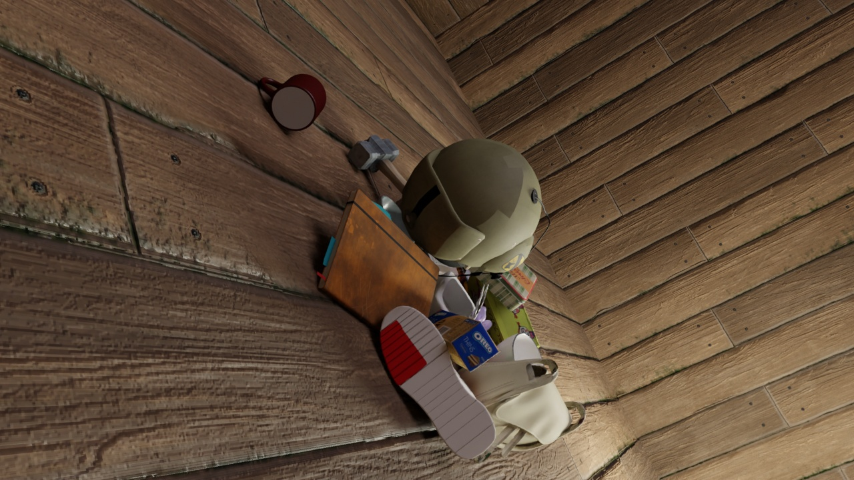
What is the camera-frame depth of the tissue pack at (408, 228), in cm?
123.3
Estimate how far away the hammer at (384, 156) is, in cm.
119.0
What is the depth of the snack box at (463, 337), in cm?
95.5
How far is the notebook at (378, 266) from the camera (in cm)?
91.4
